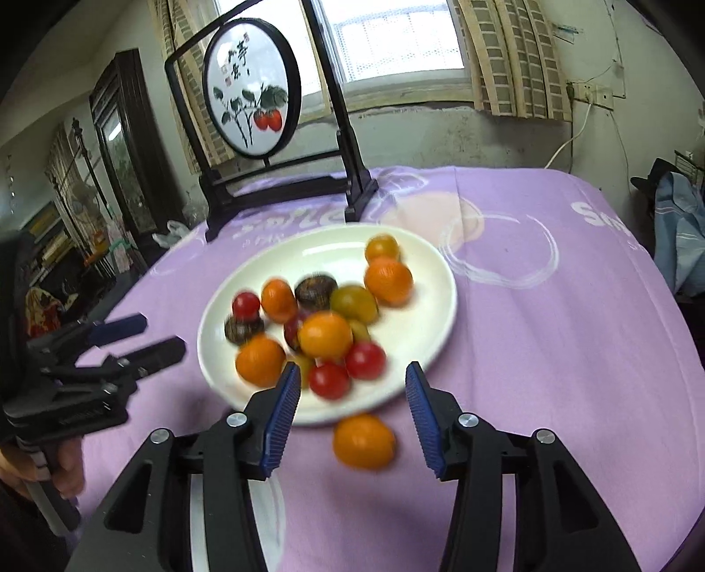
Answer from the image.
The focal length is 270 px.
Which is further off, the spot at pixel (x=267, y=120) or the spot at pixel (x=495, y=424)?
the spot at pixel (x=267, y=120)

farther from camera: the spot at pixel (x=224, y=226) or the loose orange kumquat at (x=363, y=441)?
the spot at pixel (x=224, y=226)

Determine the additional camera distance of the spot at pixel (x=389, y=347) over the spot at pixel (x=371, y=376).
approximately 3.3 cm

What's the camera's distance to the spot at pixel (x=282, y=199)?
approximately 49.9 cm

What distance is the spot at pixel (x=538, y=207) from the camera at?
approximately 31.1 cm

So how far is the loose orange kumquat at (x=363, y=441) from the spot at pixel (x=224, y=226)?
approximately 58.4 cm

